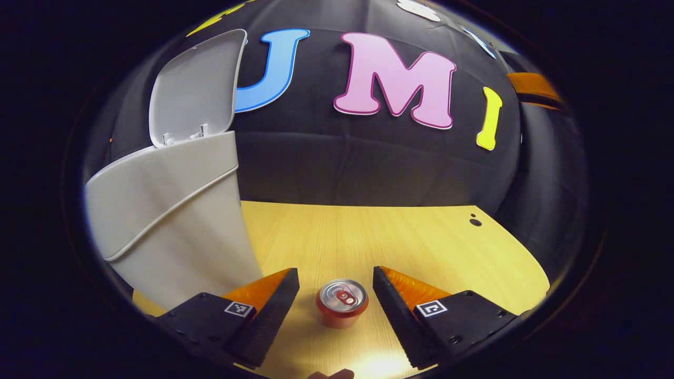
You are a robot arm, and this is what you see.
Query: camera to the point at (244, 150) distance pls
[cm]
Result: ~39.7 centimetres
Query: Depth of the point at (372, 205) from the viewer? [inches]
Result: ~22.4 inches
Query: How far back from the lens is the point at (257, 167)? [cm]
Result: ~43.7 centimetres
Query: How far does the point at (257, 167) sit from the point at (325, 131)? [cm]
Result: ~22.3 centimetres
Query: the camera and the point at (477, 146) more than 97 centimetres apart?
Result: no
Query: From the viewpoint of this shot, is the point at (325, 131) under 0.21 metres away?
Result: no
